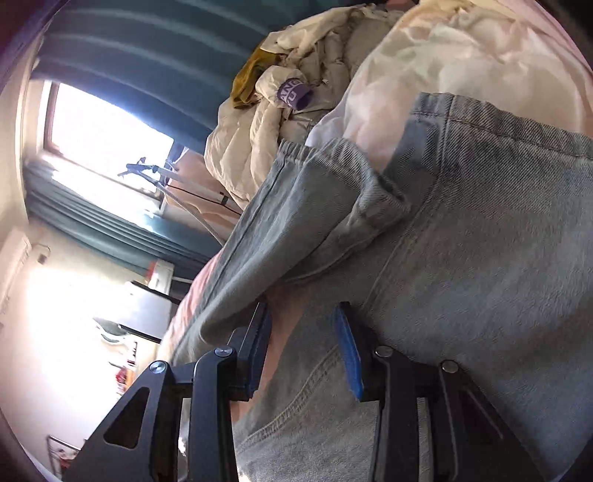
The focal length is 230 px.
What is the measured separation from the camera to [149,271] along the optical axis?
1.551 metres

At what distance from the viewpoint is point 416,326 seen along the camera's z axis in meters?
0.089

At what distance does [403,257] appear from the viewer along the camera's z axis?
103 mm

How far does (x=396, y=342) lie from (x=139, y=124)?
1648 mm

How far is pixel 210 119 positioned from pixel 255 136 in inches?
20.56

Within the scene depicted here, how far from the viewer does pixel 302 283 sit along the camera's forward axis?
142 millimetres

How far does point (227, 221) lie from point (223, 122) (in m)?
0.705

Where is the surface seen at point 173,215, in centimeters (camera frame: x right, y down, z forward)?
(-92.5, -24.4, 146.3)

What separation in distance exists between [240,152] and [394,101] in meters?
0.703

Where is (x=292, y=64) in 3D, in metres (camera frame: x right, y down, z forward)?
(-0.021, -0.571, 0.525)

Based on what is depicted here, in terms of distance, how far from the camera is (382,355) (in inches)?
2.91

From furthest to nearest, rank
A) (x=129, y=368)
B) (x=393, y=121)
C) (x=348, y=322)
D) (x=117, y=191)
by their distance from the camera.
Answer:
(x=117, y=191), (x=129, y=368), (x=393, y=121), (x=348, y=322)

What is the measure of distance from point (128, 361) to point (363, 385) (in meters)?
1.702

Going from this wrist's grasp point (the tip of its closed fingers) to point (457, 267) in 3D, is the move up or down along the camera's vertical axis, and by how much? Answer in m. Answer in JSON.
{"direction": "up", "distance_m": 0.028}

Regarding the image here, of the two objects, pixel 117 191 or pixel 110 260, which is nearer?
pixel 117 191

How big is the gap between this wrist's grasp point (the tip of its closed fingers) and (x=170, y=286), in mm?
1775

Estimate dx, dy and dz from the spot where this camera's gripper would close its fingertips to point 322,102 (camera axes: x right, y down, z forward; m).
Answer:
(0.064, -0.445, 0.403)

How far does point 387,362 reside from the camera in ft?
0.229

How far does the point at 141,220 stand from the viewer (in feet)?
4.379

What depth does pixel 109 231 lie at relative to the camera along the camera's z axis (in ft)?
4.407

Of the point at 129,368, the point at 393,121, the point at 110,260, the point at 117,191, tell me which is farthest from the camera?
the point at 110,260

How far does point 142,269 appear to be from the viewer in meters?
1.671

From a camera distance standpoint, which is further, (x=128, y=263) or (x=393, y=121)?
(x=128, y=263)

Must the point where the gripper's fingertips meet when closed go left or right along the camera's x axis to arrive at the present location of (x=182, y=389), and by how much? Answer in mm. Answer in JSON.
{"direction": "left", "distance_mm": 45}

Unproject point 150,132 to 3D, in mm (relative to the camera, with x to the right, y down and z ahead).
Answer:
(-968, -758, 1080)

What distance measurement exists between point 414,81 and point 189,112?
1164 millimetres

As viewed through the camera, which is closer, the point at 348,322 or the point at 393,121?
the point at 348,322
